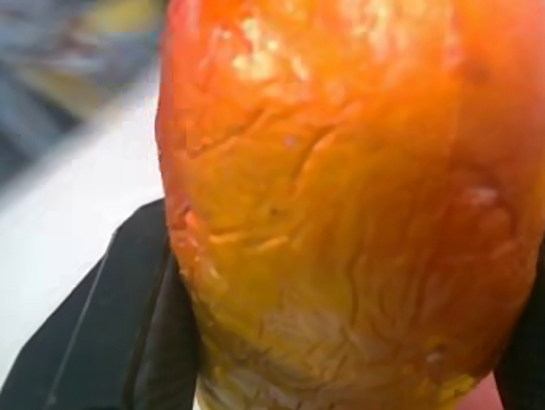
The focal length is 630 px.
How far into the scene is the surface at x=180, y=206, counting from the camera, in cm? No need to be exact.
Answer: The camera is 7 centimeters from the surface at x=180, y=206.
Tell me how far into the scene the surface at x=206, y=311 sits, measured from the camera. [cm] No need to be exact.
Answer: Depth: 7 centimeters.
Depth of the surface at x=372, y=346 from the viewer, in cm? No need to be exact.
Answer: That's 7 centimeters.
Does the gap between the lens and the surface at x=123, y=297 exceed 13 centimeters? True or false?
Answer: False
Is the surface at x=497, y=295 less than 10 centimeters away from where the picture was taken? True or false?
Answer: True
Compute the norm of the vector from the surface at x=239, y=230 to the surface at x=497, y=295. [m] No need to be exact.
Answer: It's about 0.03 meters.
